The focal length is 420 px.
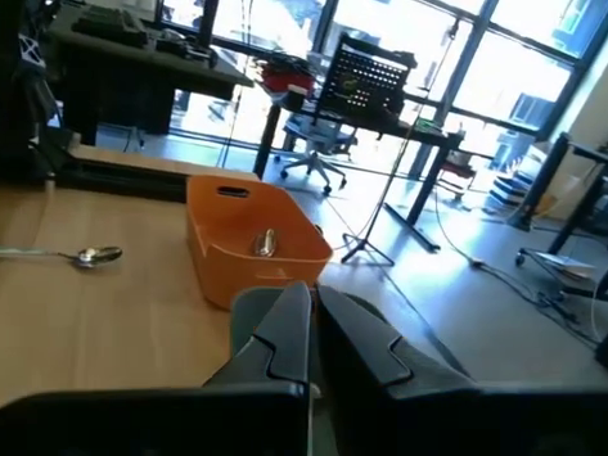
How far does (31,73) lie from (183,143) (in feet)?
9.684

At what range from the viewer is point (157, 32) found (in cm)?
105.8

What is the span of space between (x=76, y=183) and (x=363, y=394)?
2.022 ft

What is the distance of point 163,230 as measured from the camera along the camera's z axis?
0.553 m

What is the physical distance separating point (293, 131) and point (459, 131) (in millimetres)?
1253

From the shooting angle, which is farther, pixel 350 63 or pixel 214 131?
pixel 214 131

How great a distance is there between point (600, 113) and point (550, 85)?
615 mm

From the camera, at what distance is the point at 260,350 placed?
68 millimetres

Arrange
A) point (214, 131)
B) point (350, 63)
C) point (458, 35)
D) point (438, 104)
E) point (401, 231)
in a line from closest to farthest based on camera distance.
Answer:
point (350, 63)
point (401, 231)
point (214, 131)
point (458, 35)
point (438, 104)

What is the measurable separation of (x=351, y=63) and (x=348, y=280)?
1179mm

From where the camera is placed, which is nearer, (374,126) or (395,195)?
(374,126)

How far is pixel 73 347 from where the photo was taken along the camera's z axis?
342 mm

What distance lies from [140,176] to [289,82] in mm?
2017

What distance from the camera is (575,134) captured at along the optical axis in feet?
15.359

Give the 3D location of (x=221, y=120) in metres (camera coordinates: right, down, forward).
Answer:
(-0.703, -0.919, 3.524)

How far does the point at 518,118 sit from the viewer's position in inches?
185.27

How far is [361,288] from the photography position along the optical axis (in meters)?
2.350

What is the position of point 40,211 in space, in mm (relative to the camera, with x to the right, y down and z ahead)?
(-328, -21, 500)

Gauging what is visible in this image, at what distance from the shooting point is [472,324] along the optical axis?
7.770 feet

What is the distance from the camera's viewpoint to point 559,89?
468.9 cm

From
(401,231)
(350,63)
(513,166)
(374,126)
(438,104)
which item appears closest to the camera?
(350,63)

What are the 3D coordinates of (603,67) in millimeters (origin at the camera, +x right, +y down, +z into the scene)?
(3072, -1653, 4425)

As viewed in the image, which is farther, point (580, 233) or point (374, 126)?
point (580, 233)
